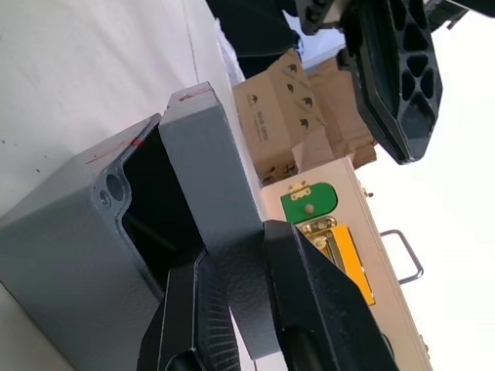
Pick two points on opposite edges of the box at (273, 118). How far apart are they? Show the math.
True size ≈ 11.3 cm
Endpoints: (243, 130), (316, 102)
Size in the image = √((316 − 243)² + (130 − 102)²) = 78 px
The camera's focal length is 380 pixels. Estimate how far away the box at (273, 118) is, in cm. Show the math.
Depth = focal length × true size ÷ size in the image = 380 × 11.3 ÷ 78 = 55.1 cm
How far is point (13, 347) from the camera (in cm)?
9.5
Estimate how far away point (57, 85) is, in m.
0.16
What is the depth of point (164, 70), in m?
0.31
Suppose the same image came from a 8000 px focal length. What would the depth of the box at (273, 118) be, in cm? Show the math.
Depth = focal length × true size ÷ size in the image = 8000 × 11.3 ÷ 78 = 1159.0 cm
